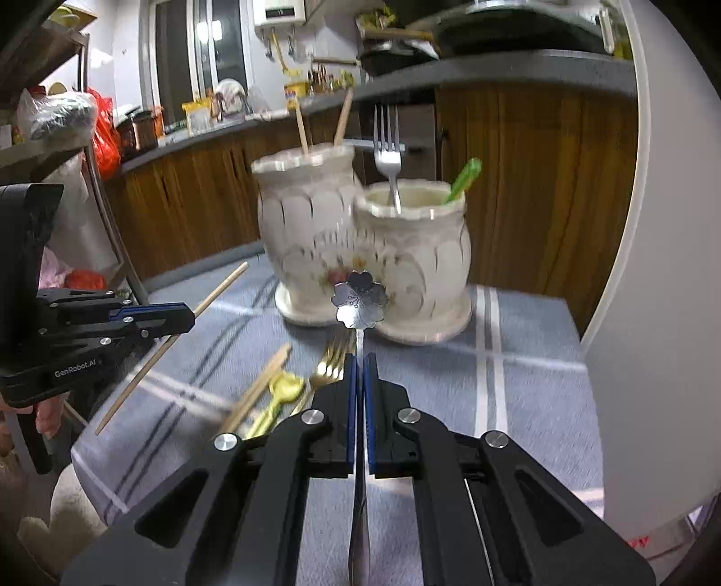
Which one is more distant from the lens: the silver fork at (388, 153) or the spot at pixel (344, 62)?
the spot at pixel (344, 62)
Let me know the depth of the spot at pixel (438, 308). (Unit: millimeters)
217 millimetres
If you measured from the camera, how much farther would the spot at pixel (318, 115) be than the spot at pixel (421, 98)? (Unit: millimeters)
636 millimetres
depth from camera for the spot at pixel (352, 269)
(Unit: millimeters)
208 millimetres
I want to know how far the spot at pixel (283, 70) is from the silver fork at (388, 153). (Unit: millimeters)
1932 millimetres
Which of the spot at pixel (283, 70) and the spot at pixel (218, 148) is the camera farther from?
the spot at pixel (283, 70)
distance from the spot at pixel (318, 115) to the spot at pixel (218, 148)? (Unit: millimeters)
549 millimetres
